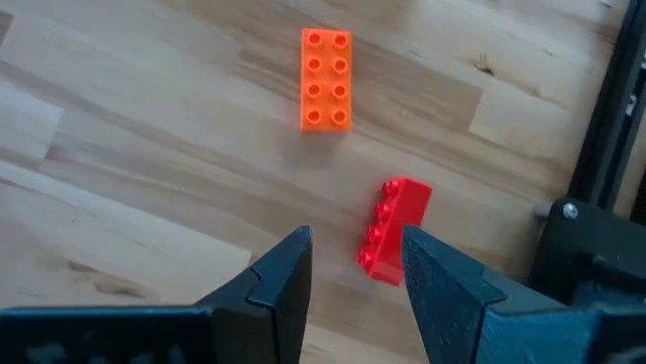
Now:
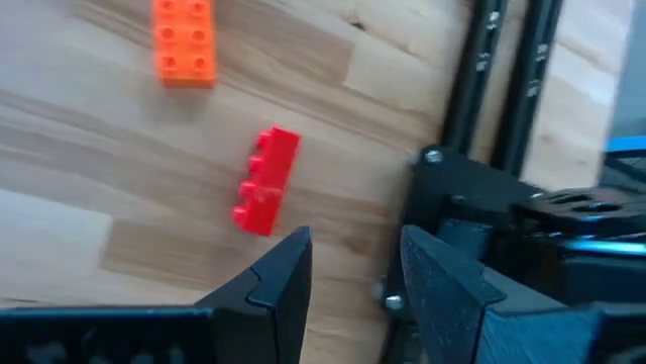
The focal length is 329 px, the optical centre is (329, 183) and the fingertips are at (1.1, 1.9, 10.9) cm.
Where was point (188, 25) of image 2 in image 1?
[331, 82]
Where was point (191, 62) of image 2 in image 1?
[332, 115]
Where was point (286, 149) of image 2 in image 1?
[414, 198]
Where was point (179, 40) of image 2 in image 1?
[323, 96]
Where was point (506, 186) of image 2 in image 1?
out of view
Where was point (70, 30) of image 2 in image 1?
[231, 87]
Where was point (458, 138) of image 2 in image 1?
[599, 188]
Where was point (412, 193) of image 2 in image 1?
[541, 247]
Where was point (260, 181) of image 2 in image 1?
[388, 229]
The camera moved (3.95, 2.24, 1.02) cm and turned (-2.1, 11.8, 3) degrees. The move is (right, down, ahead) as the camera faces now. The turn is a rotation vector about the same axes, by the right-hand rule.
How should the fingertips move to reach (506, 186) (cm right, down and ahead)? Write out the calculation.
In image 1: out of view, so can't triangulate
Depth ≈ 25.7 cm
Right of the camera ≈ 14.0 cm
Down from the camera ≈ 0.3 cm
From the fingertips = (right, down, depth) - fingertips = (14.0, 0.3, 25.7) - (1.1, 1.9, 10.9) = (12.9, -1.6, 14.8) cm
Between the fingers? no
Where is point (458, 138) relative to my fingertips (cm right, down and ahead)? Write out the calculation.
In image 1: (599, 188)
Lens distortion: small
Corrected for the turn = (599, 188) rotated by (2.1, -11.8, -3) degrees = (501, 165)
Parallax in x = 501 - 458 = 43 px
Pixels from centre = 501 - 329 = 172 px
Depth = (focal length × move right - pixels from centre × move ahead) / parallax = (329 × 3.95 - 172 × 1.02) / 43 = (1299.55 - 175.44) / 43 = 1124.11 / 43 = 26.1 cm
Right of the camera = (x - centre x) × depth / focal length = (458 - 329) × 26.1 / 329 = 10.2 cm
Down from the camera = (y - centre y) × depth / focal length = (138 - 183) × 26.1 / 329 = -3.6 cm
From the fingertips = (right, down, depth) - fingertips = (10.2, -3.6, 26.1) - (1.1, 1.9, 10.9) = (9.1, -5.5, 15.2) cm
Between the fingers? no
